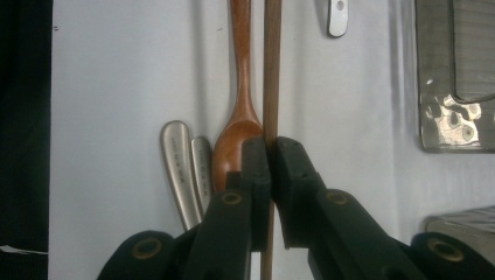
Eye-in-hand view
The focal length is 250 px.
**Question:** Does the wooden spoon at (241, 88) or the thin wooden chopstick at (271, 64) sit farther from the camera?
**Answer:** wooden spoon

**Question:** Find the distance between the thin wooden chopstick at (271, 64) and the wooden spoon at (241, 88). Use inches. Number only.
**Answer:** 3

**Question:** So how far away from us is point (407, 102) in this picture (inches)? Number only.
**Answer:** 8

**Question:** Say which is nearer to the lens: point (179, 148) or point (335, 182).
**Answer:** point (179, 148)

